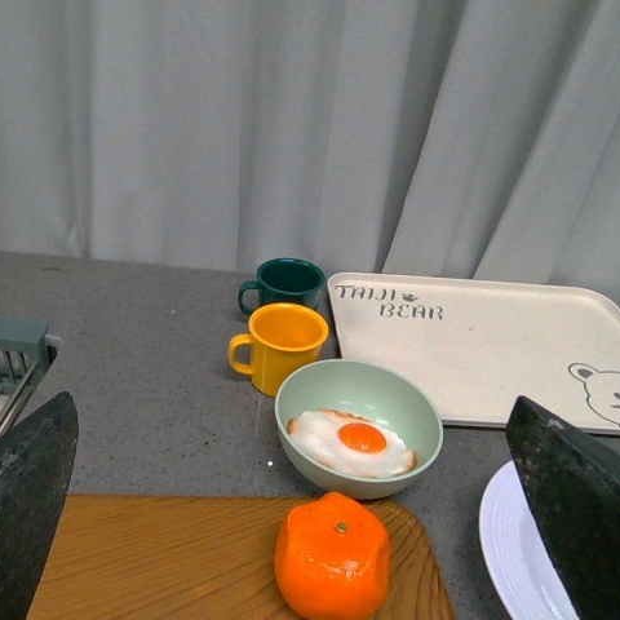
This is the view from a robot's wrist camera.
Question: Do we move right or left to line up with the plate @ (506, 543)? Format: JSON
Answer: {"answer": "right"}

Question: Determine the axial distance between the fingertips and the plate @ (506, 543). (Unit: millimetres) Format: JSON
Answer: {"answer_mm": 148}

